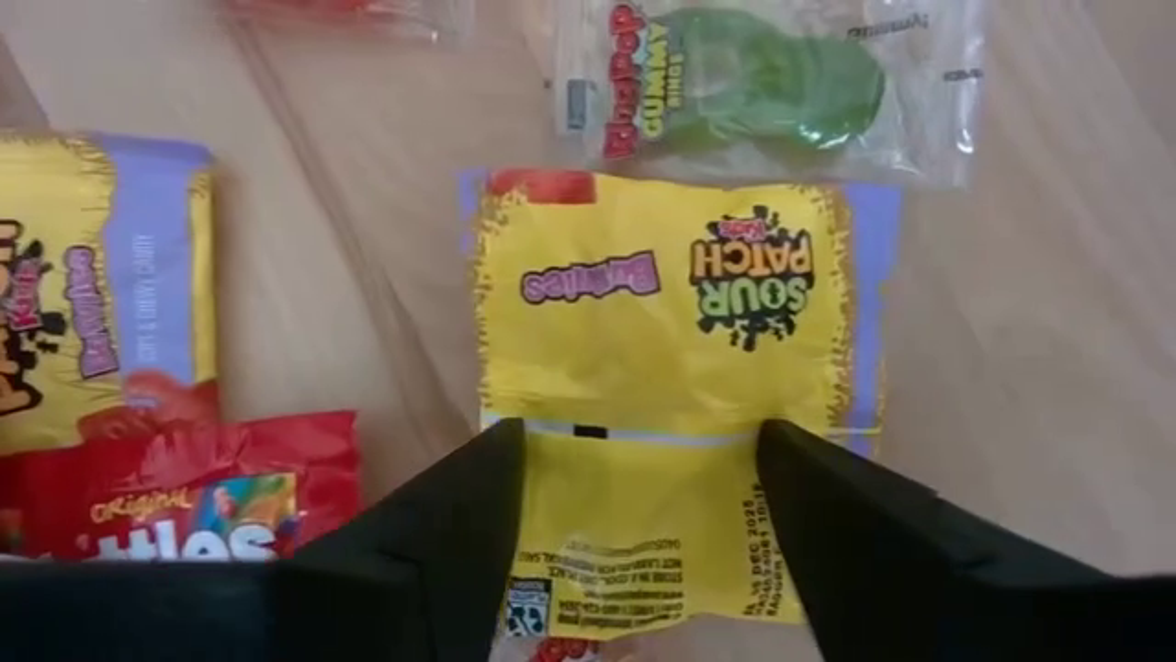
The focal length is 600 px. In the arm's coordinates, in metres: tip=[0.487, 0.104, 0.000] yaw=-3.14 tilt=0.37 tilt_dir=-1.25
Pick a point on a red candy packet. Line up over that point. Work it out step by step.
Red candy packet: at (203, 493)
Where the gripper would land: (646, 436)
Offset right in the image ≈ -0.077 m
Offset up in the image ≈ -0.010 m
Image right, in the arm's axes = (cos(yaw), sin(yaw)) = (cos(-3.14), sin(-3.14)) = (-1.000, -0.002)
Image up, in the arm's axes = (-sin(yaw), cos(yaw)) = (0.002, -1.000)
Move = offset right · image right + offset up · image up = -0.077 · (-1.000, -0.002) + (-0.010) · (0.002, -1.000) = (0.077, 0.010) m
Goal = tip + move = (0.487, 0.104) + (0.077, 0.010) = (0.564, 0.114) m
Distance to move = √(0.077² + 0.010²) = 0.078 m
Already lined up (within 0.02 m)? 0.078 ≥ 0.02, so no
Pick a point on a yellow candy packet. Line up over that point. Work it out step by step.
Yellow candy packet: at (680, 300)
Where the gripper would land: (646, 436)
Offset right in the image ≈ 0.006 m
Offset up in the image ≈ 0.024 m
Image right, in the arm's axes = (cos(yaw), sin(yaw)) = (cos(-3.14), sin(-3.14)) = (-1.000, -0.002)
Image up, in the arm's axes = (-sin(yaw), cos(yaw)) = (0.002, -1.000)
Move = offset right · image right + offset up · image up = 0.006 · (-1.000, -0.002) + 0.024 · (0.002, -1.000) = (-0.006, -0.024) m
Goal = tip + move = (0.487, 0.104) + (-0.006, -0.024) = (0.481, 0.080) m
Distance to move = √((-0.006)² + (-0.024)²) = 0.025 m
Already lined up (within 0.02 m)? 0.025 ≥ 0.02, so no
